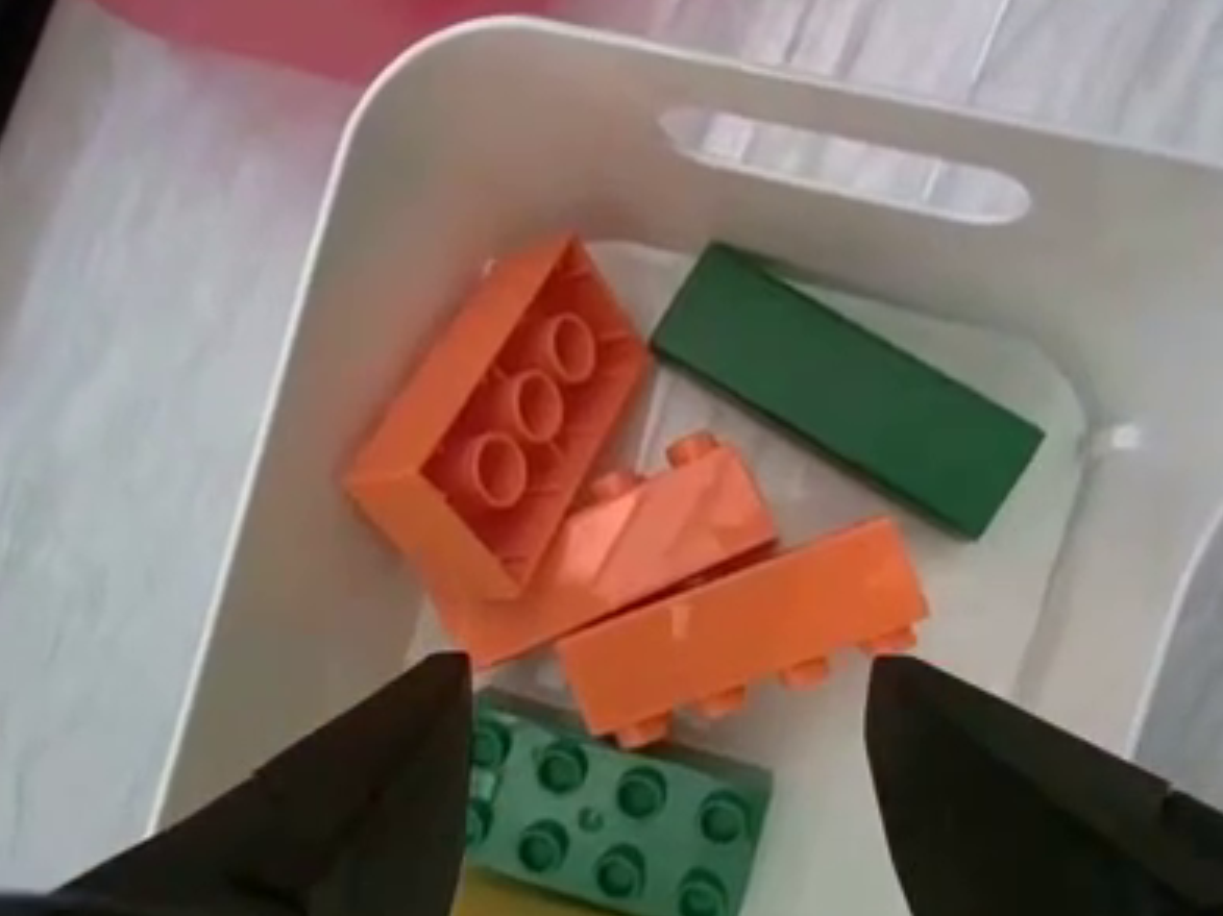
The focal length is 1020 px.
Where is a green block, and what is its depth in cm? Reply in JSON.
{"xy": [752, 336], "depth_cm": 20.0}
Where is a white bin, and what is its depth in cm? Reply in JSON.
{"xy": [1149, 307], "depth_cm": 15.9}
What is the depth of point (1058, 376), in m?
0.204
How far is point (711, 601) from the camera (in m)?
0.183
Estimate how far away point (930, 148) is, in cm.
14.0
